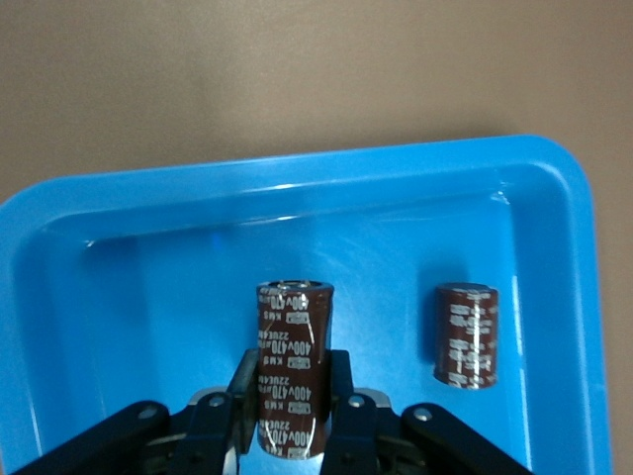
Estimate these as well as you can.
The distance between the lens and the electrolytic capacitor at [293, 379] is one hundred thirty-four millimetres.
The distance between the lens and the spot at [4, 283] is one hundred twenty-nine millimetres.
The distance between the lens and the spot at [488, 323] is one hundred seventy-five millimetres.
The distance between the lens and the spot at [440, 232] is two hundred millimetres.
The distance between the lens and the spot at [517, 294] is two hundred twelve millimetres.
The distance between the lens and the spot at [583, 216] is one hundred eighty-five millimetres.
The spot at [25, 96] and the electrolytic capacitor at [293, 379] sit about one hundred fifty-seven millimetres from each other.
